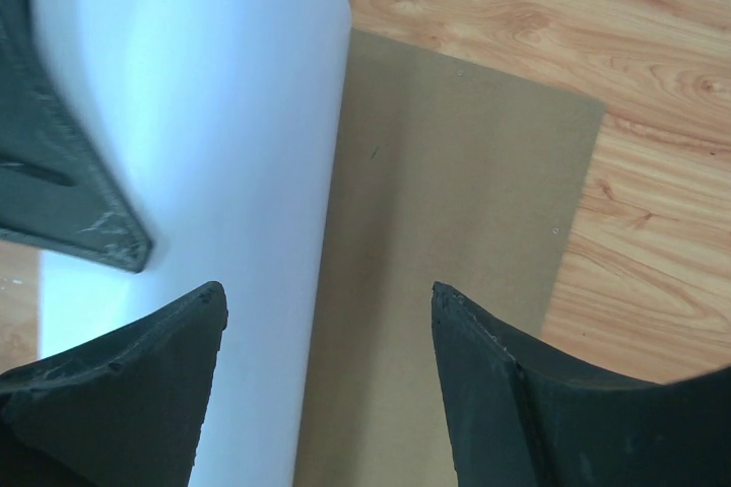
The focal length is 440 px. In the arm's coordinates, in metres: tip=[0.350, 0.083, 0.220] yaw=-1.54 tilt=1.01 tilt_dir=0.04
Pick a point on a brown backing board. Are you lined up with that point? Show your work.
Brown backing board: pixel (466, 141)
Where the gripper would land if lowered vertically: (339, 296)
Error right in the image ≈ 0.106 m
Error up in the image ≈ 0.126 m
Image right, in the arm's axes = (cos(yaw), sin(yaw)) = (cos(-1.54), sin(-1.54)) = (0.031, -1.000)
Image up, in the arm's axes = (-sin(yaw), cos(yaw)) = (1.000, 0.031)
Move = error right × image right + error up × image up = 0.106 × (0.031, -1.000) + 0.126 × (1.000, 0.031) = (0.129, -0.102) m
Goal = tip + move = (0.350, 0.083) + (0.129, -0.102) = (0.479, -0.019) m
Distance to move = √(0.129² + (-0.102)²) = 0.164 m
Lined up (within 0.02 m)? 0.164 ≥ 0.02, so no
